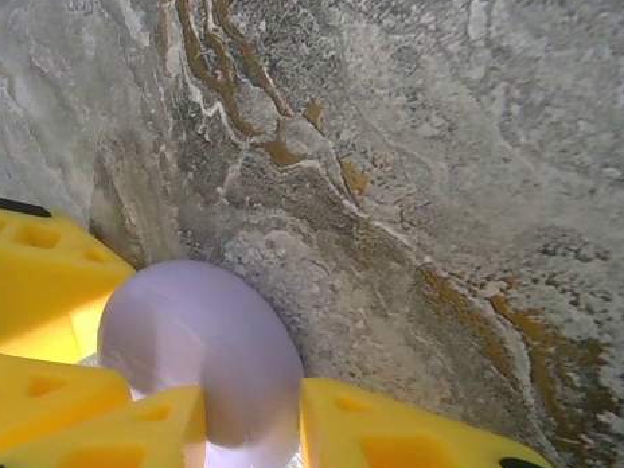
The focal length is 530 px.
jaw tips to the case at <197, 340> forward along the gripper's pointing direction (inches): 0.3
